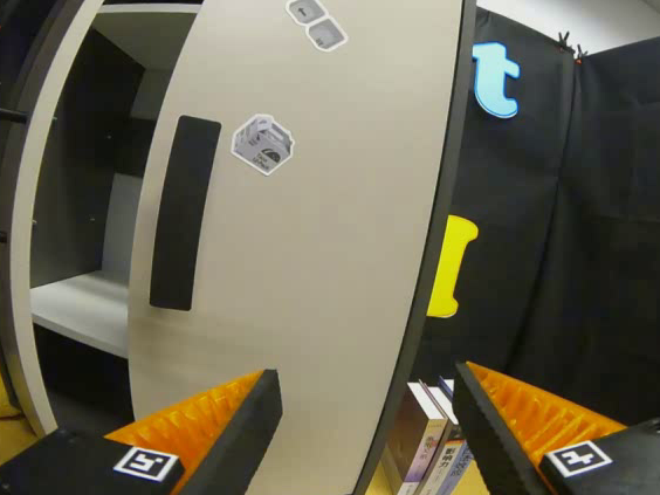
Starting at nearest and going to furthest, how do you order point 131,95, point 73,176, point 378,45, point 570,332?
point 378,45, point 73,176, point 131,95, point 570,332

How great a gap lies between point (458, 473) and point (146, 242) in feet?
2.160

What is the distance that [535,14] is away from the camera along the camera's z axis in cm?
113.0

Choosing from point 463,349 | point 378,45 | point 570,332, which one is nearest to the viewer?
point 378,45

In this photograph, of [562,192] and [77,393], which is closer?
[77,393]

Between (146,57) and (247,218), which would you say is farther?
(146,57)

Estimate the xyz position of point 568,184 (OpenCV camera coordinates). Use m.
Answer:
(0.784, -0.217, 1.044)

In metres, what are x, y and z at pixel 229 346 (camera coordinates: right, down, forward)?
(-0.091, 0.104, 0.323)

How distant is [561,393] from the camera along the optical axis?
0.937 meters

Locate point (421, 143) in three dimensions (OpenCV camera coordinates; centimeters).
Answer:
(8.3, -10.6, 32.1)

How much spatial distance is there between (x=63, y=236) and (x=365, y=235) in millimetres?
464

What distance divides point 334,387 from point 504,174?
3.160 feet

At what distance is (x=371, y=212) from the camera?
32.4cm

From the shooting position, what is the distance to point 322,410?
1.135 ft

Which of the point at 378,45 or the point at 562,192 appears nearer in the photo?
the point at 378,45

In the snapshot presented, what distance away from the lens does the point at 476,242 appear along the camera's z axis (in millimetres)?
1065

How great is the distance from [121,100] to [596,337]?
4.312ft

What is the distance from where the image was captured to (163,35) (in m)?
0.401

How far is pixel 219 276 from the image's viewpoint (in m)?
0.313

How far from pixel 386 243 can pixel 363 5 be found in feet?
0.873

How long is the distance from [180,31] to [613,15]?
254.2 centimetres

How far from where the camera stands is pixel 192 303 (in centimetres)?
31.3

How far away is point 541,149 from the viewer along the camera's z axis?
3.409 ft
